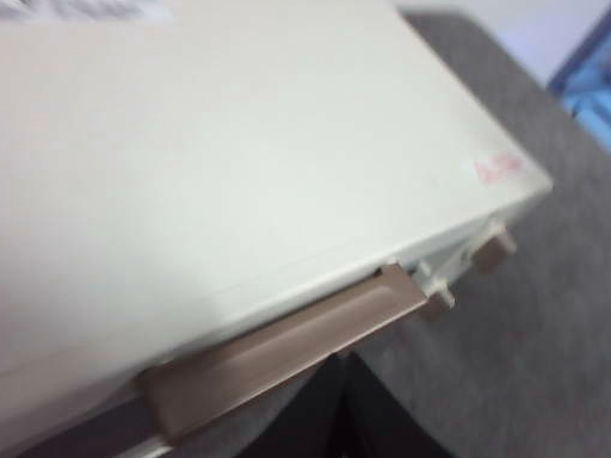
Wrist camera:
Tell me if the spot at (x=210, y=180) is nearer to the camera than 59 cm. yes
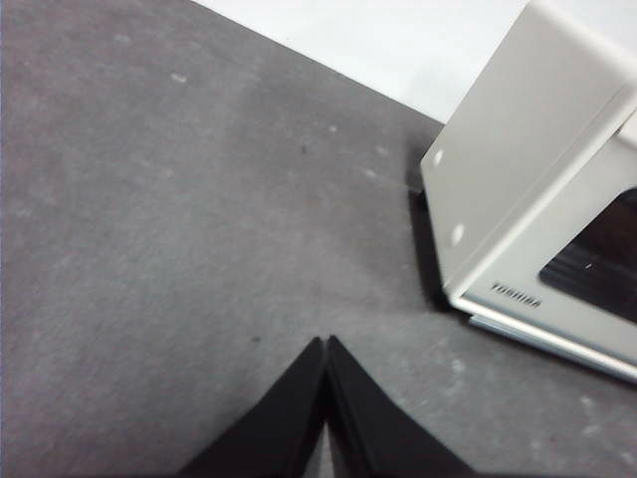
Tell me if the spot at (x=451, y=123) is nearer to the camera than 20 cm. no
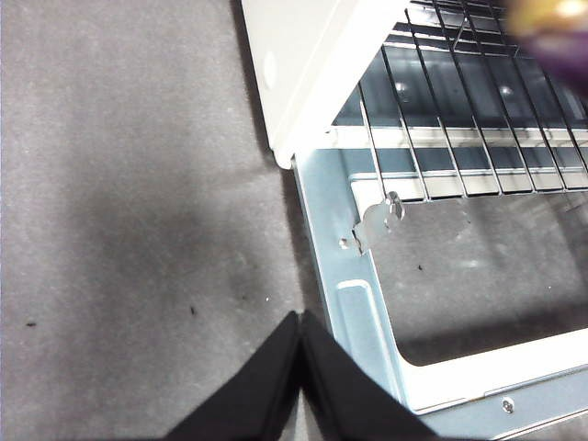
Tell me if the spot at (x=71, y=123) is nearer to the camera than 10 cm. no
